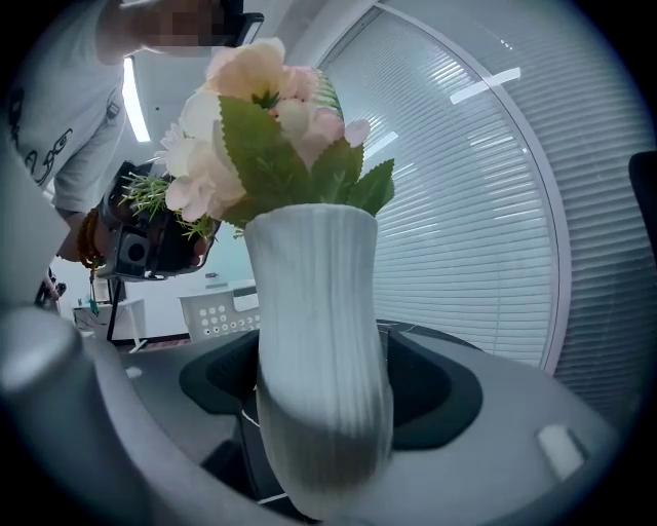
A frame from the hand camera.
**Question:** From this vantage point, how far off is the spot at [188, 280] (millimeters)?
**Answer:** 2031mm.

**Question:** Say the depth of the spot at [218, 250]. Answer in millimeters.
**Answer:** 2355mm.

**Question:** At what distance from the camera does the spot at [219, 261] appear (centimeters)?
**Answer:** 235.0cm.

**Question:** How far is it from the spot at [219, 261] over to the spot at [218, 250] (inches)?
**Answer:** 7.8in.

